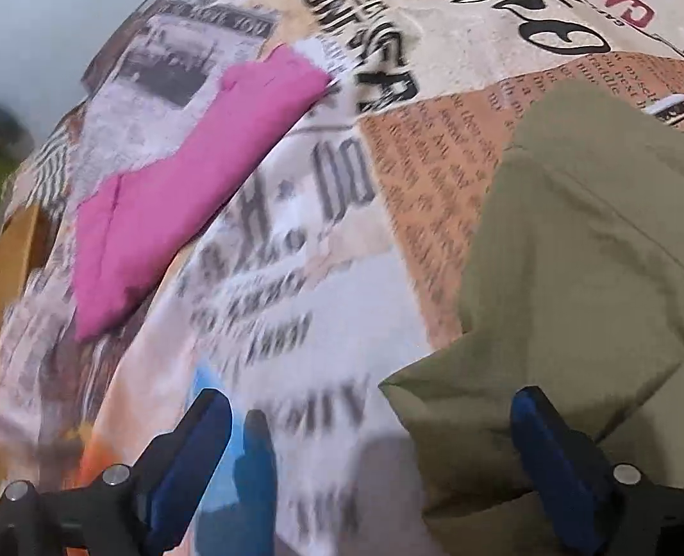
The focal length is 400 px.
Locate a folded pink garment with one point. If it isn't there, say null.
(190, 190)
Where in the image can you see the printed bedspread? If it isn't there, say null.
(318, 233)
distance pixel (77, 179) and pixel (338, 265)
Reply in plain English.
About 401 mm.
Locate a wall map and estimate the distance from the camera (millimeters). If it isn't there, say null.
null
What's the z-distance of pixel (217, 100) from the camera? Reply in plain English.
The depth is 303 mm.
